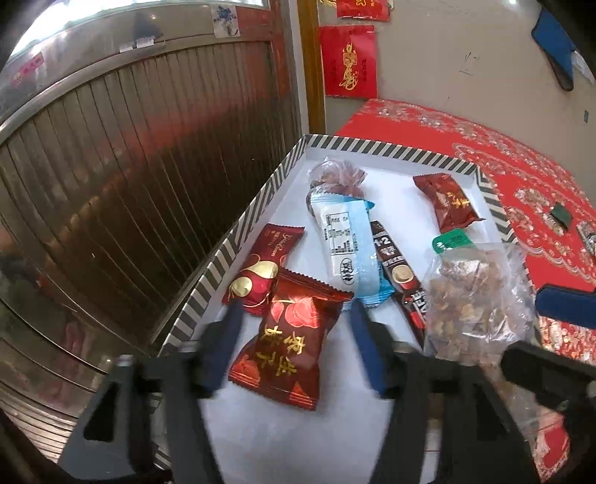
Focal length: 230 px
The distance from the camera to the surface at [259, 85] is 44.2 cm.
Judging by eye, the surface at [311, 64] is 53.2 cm from the camera.
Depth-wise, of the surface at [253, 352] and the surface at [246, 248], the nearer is the surface at [253, 352].
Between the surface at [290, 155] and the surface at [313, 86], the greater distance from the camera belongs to the surface at [313, 86].
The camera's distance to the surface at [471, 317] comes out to 9.0 cm.
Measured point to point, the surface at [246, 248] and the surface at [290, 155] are 11.5 cm apart.
